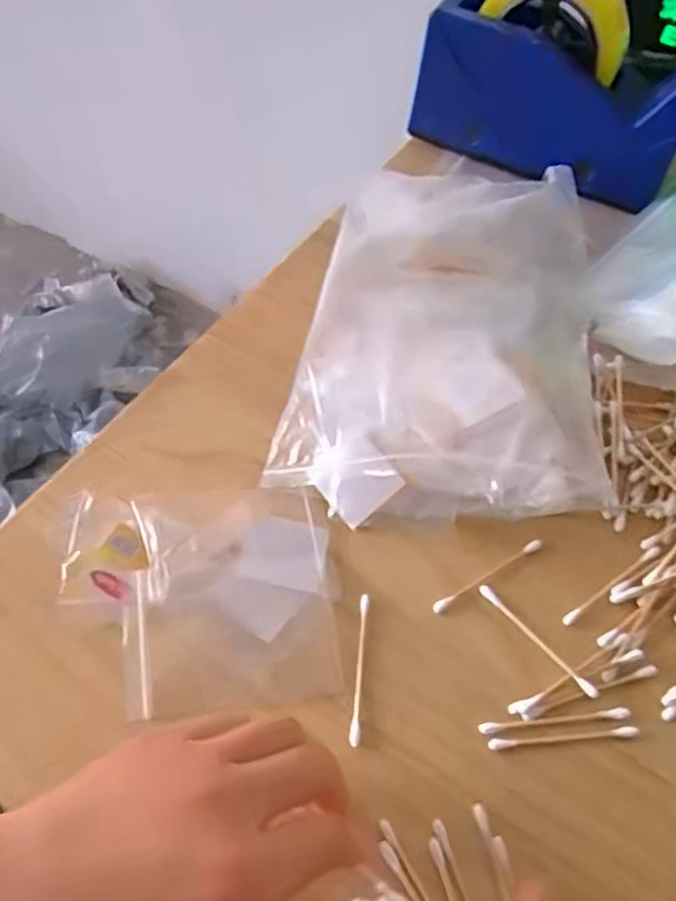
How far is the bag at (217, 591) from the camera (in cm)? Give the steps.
Endpoints: (59, 599), (335, 599)
True size ≈ 13.5 cm
Size in the image = 335 - 59 = 276 px
Focal length ≈ 670 px
Depth = focal length × true size / size in the image = 670 × 13.5 / 276 = 32.8 cm
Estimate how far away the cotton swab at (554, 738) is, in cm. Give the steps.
Endpoints: (487, 745), (639, 731)
True size ≈ 7.0 cm
Size in the image = √((639 - 487)² + (745 - 731)²) = 153 px
Depth = focal length × true size / size in the image = 670 × 7.0 / 153 = 30.7 cm
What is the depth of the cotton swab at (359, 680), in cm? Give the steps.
Endpoints: (365, 593), (354, 749)
True size ≈ 7.4 cm
Size in the image = √((365 - 354)² + (749 - 593)²) = 156 px
Depth = focal length × true size / size in the image = 670 × 7.4 / 156 = 31.8 cm
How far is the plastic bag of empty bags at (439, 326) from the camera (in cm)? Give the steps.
Endpoints: (437, 174), (437, 517)
True size ≈ 20.6 cm
Size in the image = 517 - 174 = 343 px
Depth = focal length × true size / size in the image = 670 × 20.6 / 343 = 40.2 cm
